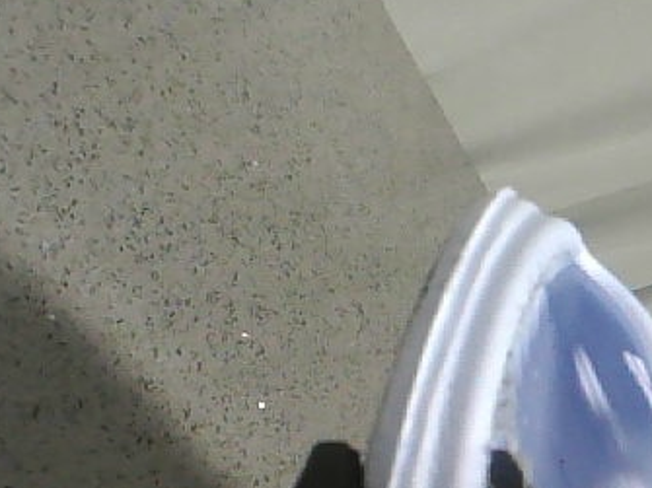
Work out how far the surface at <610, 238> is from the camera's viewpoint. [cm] 77.5
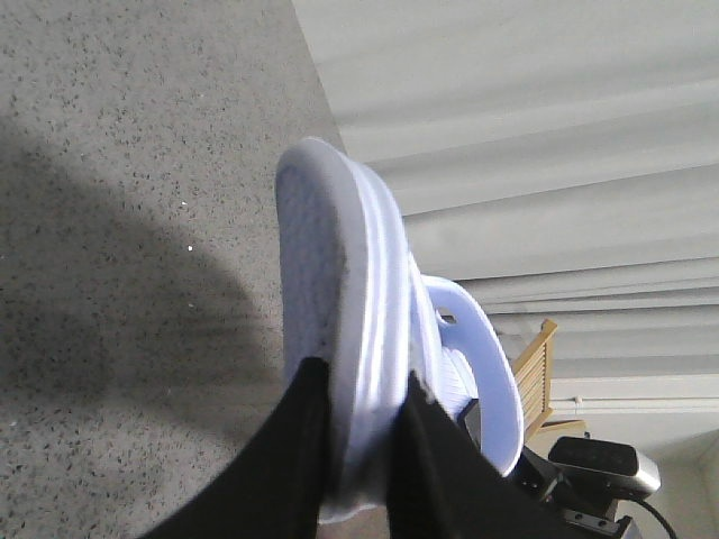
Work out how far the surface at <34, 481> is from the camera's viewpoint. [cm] 22.1
